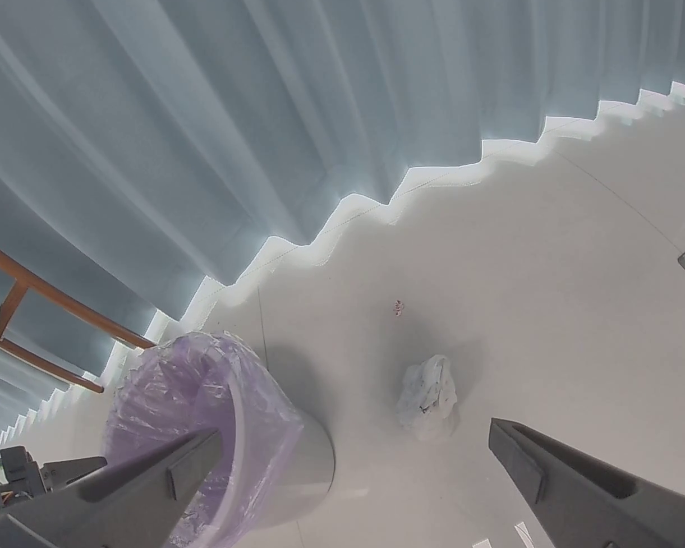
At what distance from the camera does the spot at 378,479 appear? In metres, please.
The spot at 378,479 sits about 0.345 m away.
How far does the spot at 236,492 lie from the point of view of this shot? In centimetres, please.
17.8 cm or so.
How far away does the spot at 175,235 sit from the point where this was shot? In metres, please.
Maybe 0.539 m.
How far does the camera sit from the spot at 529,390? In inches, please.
Close to 13.4 in.
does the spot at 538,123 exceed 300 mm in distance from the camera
yes
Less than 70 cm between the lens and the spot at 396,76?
yes
